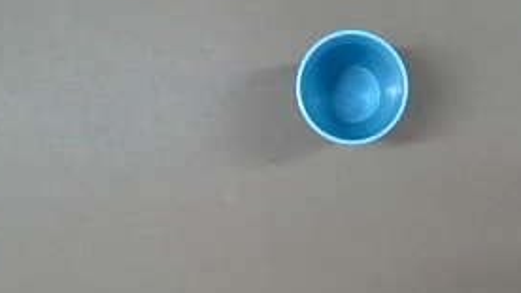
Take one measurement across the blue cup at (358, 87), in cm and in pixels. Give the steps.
Actual size ~ 8.3 cm
Edges: (297, 87), (408, 87)
Size in pixels = 408 - 297 = 111 px
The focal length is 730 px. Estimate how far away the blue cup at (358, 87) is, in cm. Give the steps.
Depth = focal length * actual size / size in pixels = 730 * 8.3 / 111 = 54.6 cm
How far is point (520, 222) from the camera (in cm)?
62.1
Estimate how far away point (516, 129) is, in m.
0.61
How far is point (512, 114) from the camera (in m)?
0.61
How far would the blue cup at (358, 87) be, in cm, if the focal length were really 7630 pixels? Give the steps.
Depth = focal length * actual size / size in pixels = 7630 * 8.3 / 111 = 570.5 cm
